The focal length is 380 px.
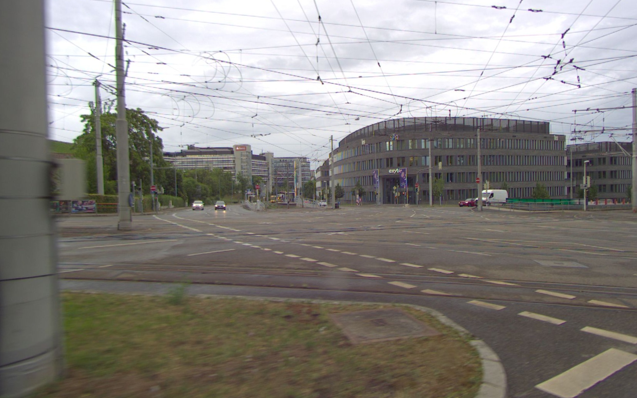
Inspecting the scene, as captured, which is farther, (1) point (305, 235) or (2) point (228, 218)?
(2) point (228, 218)

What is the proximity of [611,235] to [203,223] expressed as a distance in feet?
56.0

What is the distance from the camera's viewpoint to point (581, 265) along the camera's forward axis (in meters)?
8.49

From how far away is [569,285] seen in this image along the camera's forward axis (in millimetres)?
6669

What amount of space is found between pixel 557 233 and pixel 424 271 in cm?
1049

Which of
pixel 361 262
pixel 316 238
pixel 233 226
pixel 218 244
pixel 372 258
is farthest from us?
pixel 233 226

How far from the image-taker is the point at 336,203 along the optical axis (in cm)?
5769

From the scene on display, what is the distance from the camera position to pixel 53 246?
2.66 metres

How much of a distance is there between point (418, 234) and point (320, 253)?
628 centimetres

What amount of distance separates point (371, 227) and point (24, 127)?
15.4 m

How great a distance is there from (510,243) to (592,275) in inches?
195

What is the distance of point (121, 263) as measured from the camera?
7.81 metres

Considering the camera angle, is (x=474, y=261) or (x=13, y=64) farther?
(x=474, y=261)

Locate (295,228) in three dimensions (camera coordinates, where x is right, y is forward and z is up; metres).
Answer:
(-1.02, 16.43, -1.24)

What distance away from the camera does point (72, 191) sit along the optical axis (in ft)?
8.43

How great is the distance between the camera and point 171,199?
7141 centimetres

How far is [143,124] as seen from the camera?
5824 cm

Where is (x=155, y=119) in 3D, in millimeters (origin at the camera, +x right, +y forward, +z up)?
(-26511, 60452, 12358)

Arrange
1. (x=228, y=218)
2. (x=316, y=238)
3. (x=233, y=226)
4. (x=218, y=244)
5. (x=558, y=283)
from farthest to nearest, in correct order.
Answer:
(x=228, y=218) → (x=233, y=226) → (x=316, y=238) → (x=218, y=244) → (x=558, y=283)

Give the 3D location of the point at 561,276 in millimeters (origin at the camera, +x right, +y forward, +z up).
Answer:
(4496, 7211, -1388)

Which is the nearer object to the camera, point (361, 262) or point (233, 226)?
point (361, 262)

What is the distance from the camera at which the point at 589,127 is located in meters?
25.8

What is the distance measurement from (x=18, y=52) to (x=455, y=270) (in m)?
7.44
